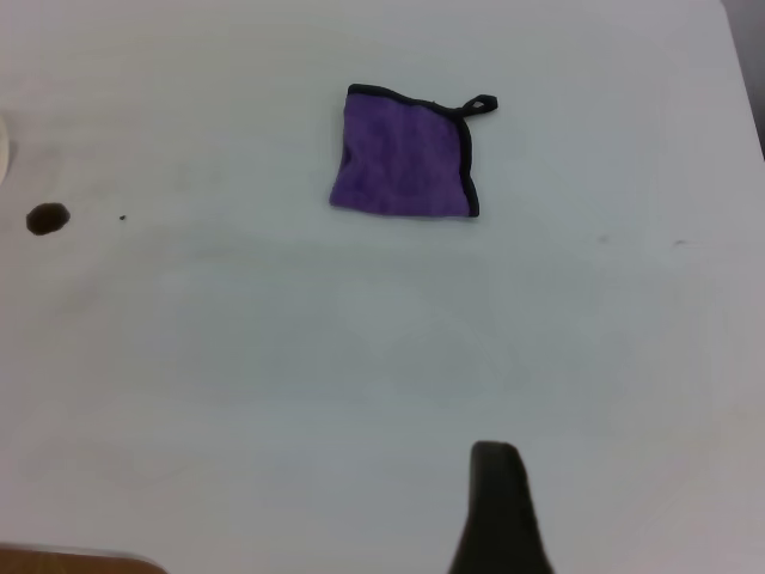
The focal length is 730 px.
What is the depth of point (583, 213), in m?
0.58
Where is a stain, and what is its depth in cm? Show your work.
Pixel: (46, 218)
Edge pixels: (26, 219), (68, 219)
Apparent size = 68 − 26 = 42 px
Actual size ≈ 3.1 cm
Distance = focal length × actual size / apparent size = 730 × 3.1 / 42 = 53.9 cm
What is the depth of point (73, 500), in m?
0.46
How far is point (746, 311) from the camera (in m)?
0.54
